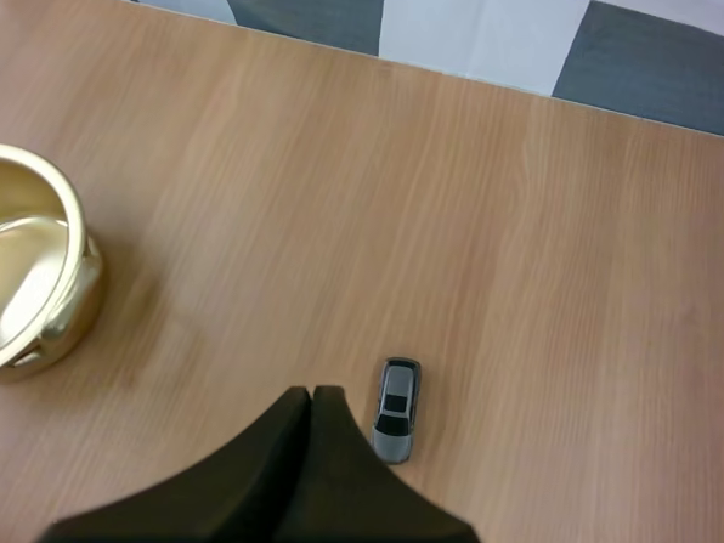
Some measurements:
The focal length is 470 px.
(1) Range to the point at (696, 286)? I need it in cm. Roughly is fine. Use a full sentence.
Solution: The point at (696, 286) is at a depth of 34 centimeters.
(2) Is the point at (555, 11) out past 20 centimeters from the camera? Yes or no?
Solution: Yes.
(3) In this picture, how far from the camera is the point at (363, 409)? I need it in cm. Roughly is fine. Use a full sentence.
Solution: The depth of the point at (363, 409) is 32 centimeters.
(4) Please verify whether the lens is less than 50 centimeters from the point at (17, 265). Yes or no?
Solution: Yes.
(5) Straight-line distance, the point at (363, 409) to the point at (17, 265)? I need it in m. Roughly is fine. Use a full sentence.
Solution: The distance of the point at (363, 409) from the point at (17, 265) is about 0.28 meters.
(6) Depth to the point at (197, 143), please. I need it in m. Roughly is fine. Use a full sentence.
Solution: Seen from the camera, the point at (197, 143) lies at a depth of 0.40 meters.
